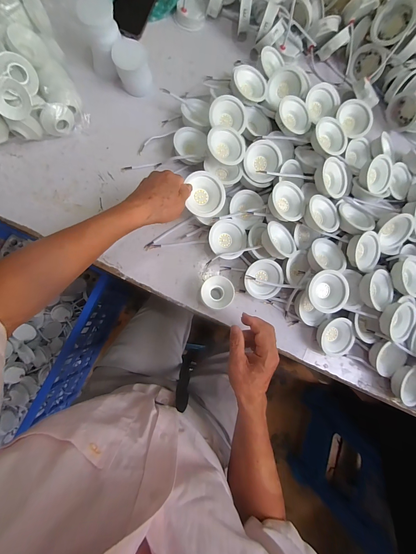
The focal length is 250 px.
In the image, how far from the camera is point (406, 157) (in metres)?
0.518

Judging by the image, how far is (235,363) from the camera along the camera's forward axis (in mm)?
364

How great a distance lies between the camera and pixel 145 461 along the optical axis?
267 millimetres

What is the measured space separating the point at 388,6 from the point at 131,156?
578mm

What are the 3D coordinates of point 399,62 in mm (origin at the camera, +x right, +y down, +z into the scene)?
(385, -432, 505)

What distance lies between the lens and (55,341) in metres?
0.942

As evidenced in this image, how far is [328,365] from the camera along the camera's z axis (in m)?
0.467

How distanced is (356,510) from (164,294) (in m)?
0.927

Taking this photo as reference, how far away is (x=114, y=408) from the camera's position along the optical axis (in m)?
0.330

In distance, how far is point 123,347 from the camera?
0.568 metres

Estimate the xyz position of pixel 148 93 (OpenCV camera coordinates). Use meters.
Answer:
(-0.122, -0.377, 0.516)

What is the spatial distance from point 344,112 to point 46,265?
574mm

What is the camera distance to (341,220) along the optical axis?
1.508ft

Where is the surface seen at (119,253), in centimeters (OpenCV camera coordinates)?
(-16.3, -4.4, 46.2)

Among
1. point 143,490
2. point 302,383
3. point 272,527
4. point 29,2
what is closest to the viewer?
point 143,490

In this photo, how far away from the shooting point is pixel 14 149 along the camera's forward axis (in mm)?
472

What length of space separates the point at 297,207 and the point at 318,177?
6.5 centimetres

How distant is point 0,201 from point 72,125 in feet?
0.634

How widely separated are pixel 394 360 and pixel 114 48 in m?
0.761

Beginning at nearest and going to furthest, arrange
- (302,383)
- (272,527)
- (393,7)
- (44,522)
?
1. (44,522)
2. (272,527)
3. (393,7)
4. (302,383)

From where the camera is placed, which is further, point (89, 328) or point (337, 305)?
point (89, 328)

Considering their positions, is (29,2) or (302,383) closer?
(29,2)

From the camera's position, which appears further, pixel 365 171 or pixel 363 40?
pixel 363 40
